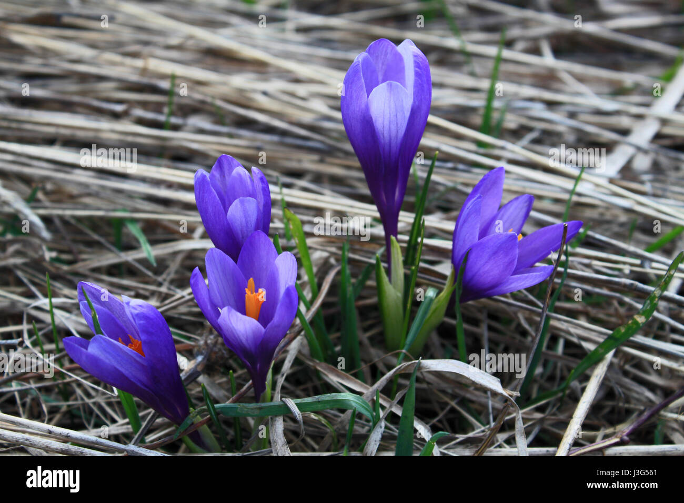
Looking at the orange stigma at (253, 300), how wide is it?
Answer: 0.6 cm
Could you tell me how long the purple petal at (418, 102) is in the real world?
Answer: 5.0 cm
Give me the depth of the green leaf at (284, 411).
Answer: 23.4 cm
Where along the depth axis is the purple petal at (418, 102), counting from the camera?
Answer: 24.6 cm
